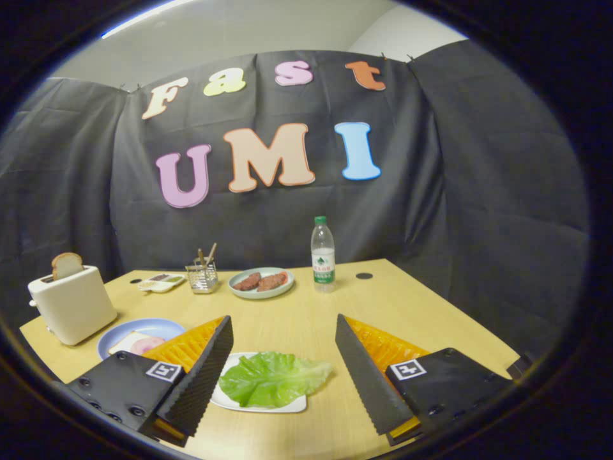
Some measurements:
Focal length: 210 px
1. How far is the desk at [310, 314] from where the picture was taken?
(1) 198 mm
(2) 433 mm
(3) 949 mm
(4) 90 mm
2
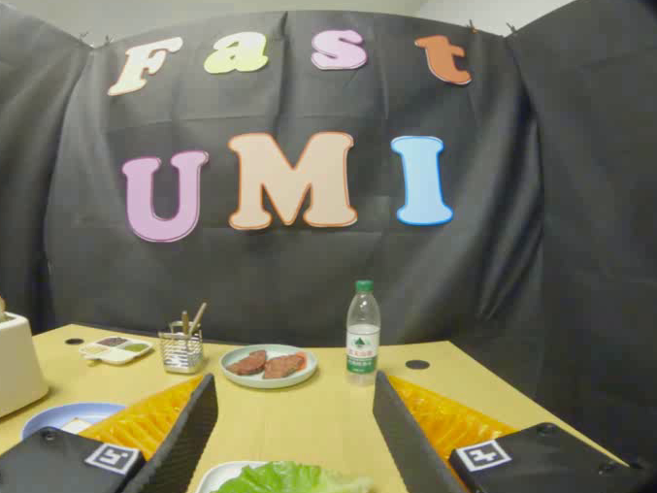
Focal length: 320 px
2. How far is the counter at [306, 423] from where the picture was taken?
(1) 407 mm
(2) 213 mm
1
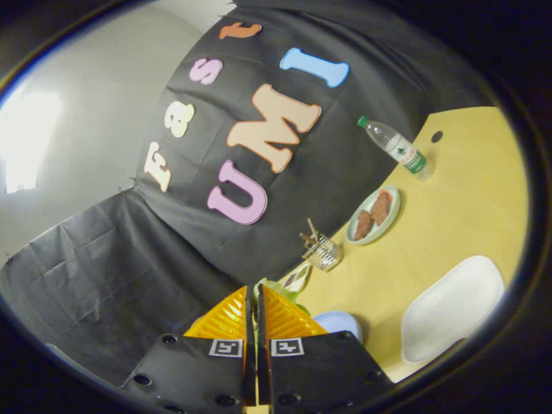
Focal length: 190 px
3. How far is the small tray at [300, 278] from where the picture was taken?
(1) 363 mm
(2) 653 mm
2
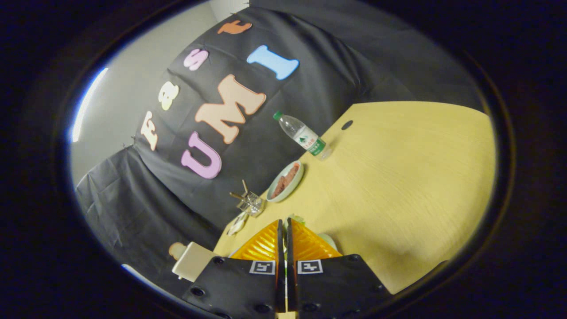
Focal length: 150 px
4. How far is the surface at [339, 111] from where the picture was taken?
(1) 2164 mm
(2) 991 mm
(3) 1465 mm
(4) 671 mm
4
